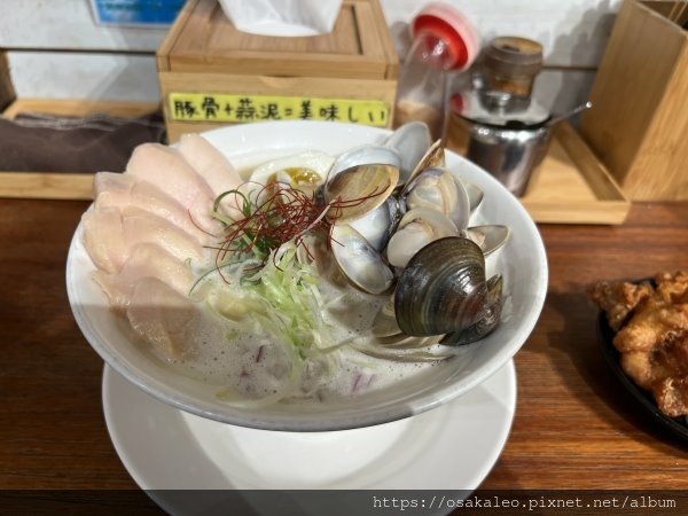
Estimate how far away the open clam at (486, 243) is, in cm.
25.3
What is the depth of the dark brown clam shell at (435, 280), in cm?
20.8
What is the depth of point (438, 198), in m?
0.258
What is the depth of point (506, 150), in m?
0.409
